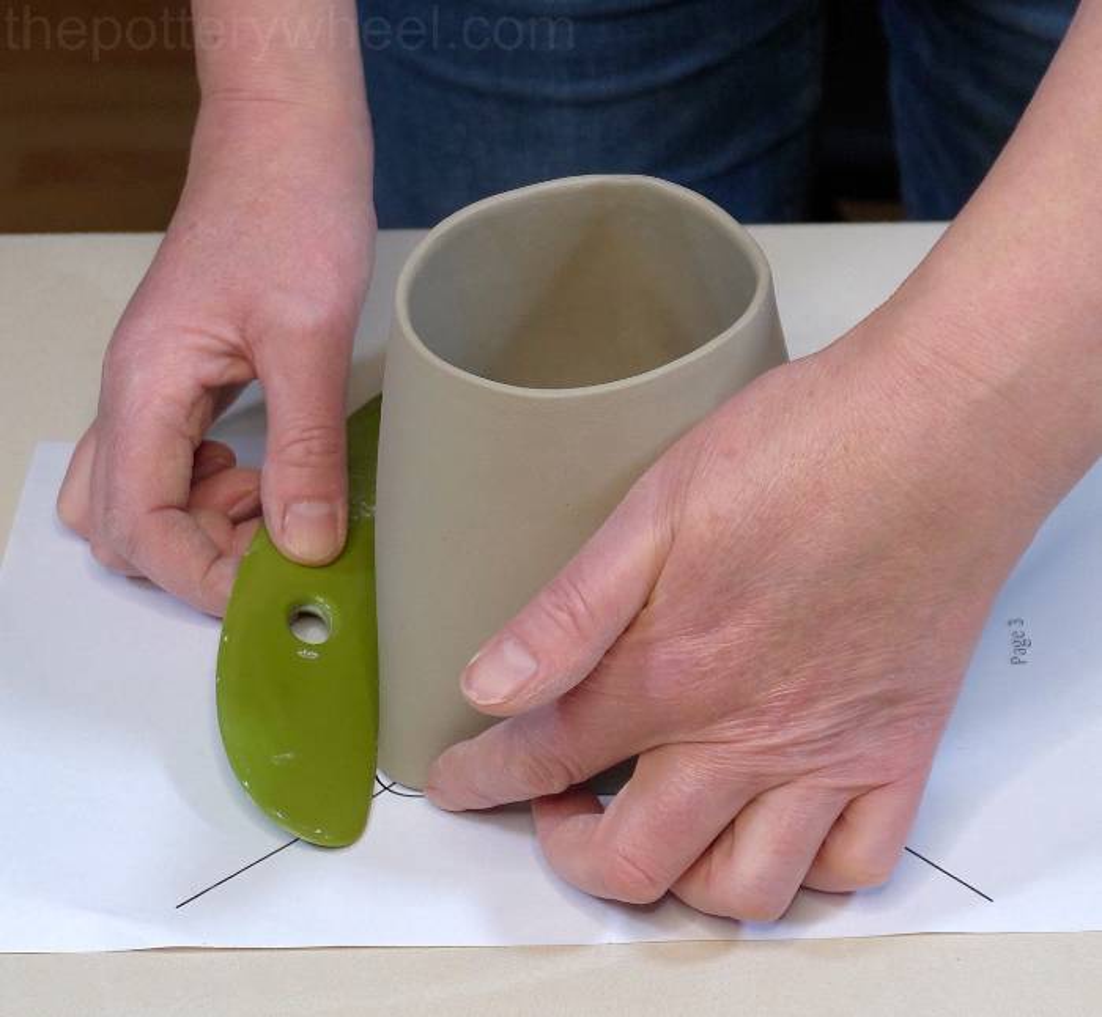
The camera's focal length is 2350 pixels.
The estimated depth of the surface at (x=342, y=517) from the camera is 52 cm.
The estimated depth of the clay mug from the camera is 42 cm.
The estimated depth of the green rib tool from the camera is 49 cm.
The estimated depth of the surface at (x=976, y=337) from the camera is 42 cm.
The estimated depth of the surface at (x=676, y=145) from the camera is 67 cm.
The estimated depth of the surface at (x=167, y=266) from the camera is 54 cm.
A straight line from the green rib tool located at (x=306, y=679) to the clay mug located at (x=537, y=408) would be 10 cm long.
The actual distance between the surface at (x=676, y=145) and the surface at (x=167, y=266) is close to 19 cm.
